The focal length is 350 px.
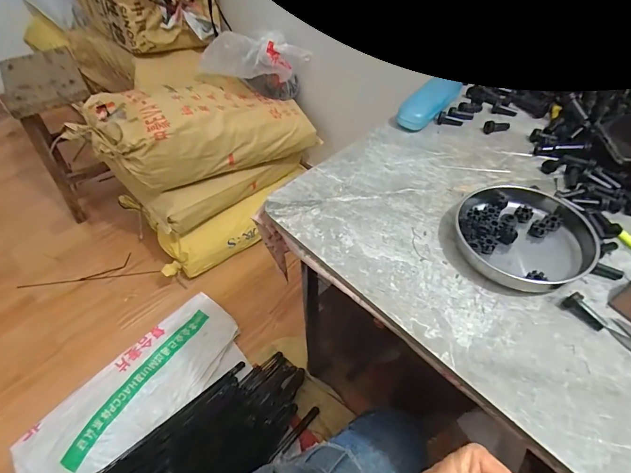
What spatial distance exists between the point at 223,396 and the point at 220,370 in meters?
0.15

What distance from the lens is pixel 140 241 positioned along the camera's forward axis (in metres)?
1.40

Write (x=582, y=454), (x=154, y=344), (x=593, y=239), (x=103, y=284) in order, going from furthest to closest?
(x=103, y=284)
(x=154, y=344)
(x=593, y=239)
(x=582, y=454)

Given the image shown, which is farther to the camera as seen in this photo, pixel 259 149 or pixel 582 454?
pixel 259 149

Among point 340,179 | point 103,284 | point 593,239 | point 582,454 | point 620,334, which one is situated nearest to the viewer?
point 582,454

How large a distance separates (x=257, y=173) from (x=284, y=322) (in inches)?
20.16

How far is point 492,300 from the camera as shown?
366 millimetres

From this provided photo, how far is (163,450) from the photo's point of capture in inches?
33.86

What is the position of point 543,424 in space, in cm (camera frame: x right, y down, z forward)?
(18.9, 15.6, 29.2)

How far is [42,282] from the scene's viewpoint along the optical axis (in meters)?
1.35

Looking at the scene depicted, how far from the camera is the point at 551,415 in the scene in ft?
0.98

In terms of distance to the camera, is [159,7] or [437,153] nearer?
[437,153]

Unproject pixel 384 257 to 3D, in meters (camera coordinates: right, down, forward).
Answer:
(0.078, 0.024, 0.400)

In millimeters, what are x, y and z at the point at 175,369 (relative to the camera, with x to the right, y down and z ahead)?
(-431, 407, 1078)

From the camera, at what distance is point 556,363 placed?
1.065 feet

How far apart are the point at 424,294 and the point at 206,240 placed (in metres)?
0.99

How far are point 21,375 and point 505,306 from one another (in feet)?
4.56

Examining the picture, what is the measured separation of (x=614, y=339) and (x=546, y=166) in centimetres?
24.7

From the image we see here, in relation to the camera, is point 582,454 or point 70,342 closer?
point 582,454

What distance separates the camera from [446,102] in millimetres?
578

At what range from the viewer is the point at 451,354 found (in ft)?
1.08

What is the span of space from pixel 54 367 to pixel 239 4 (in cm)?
144.1

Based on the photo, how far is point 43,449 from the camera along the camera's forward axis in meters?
0.95
